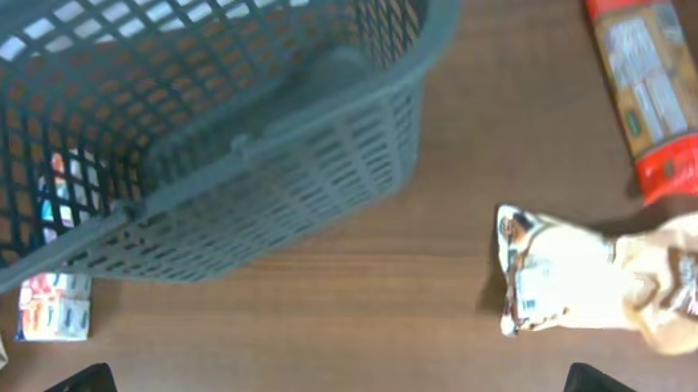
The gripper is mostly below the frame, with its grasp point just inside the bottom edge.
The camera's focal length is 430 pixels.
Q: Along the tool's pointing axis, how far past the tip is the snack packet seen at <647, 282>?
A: About 286 mm along the axis.
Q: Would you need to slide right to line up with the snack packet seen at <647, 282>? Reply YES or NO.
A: YES
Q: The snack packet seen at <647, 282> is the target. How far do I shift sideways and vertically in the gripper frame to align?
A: You'd move 292 mm to the right and 148 mm down.
